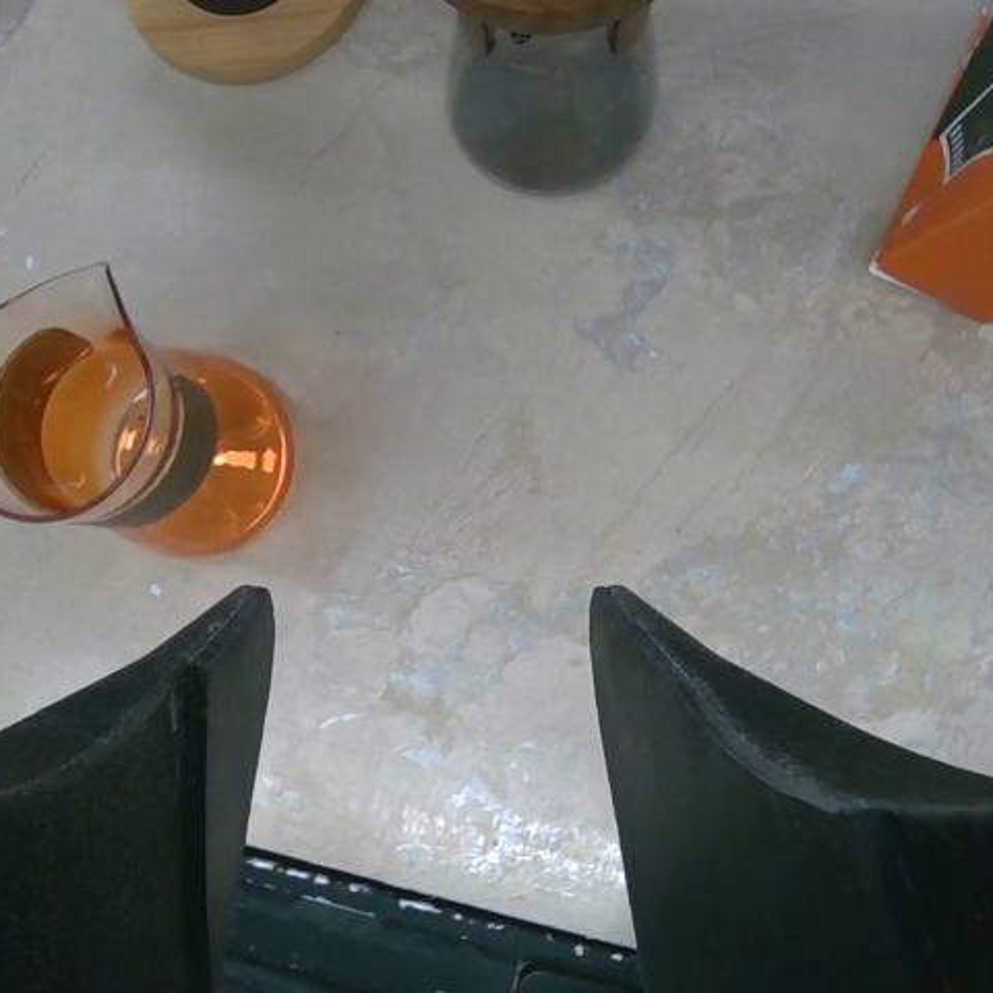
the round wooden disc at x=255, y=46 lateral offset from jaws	Left 3.2 in
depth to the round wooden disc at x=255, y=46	15.7 in
